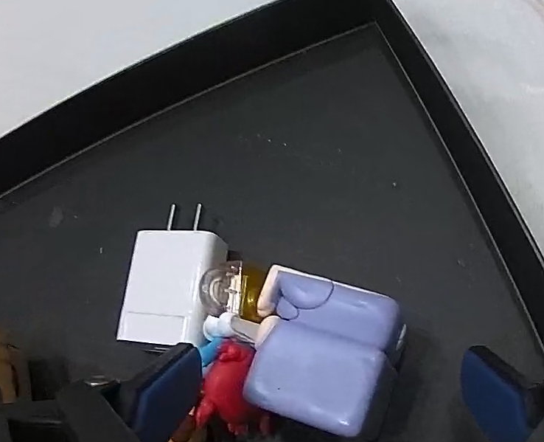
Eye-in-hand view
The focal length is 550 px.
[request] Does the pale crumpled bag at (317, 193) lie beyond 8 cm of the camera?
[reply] I don't see a pale crumpled bag.
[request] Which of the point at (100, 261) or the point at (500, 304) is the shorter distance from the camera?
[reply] The point at (500, 304) is closest.
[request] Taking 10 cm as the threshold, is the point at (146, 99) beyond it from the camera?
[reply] yes
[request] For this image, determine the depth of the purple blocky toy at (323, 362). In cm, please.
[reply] Its depth is about 14.2 cm.
